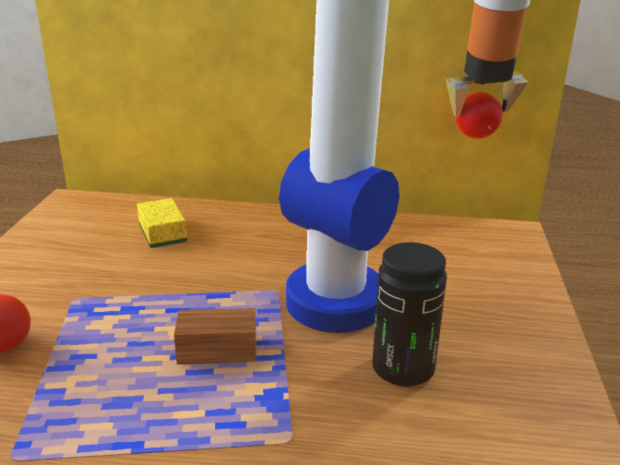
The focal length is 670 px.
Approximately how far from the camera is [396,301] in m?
0.690

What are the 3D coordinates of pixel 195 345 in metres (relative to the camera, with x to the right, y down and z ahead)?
(-0.130, 0.128, 0.759)

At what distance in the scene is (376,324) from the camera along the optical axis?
730mm

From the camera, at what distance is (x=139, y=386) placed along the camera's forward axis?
73.7cm

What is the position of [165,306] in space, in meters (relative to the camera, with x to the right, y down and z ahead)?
(-0.188, 0.097, 0.874)

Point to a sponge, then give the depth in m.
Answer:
(161, 222), 1.007 m

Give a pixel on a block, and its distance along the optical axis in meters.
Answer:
[215,336], 0.755 meters

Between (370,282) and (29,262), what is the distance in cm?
49.6

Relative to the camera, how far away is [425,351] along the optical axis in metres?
0.717

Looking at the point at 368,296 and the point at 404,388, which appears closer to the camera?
the point at 404,388

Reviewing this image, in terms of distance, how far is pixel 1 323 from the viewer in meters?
0.755

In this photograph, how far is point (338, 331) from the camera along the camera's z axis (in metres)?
0.824

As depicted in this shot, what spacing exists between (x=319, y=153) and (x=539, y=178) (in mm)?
537

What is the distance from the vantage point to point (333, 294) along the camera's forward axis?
2.729 ft

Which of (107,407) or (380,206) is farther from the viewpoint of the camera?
(380,206)

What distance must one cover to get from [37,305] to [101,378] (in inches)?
7.45

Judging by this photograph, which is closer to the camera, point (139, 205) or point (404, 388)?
point (404, 388)

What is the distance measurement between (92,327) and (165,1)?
0.553 meters

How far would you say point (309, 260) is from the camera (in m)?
0.835

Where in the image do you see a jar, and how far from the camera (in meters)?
(409, 313), 0.690 meters
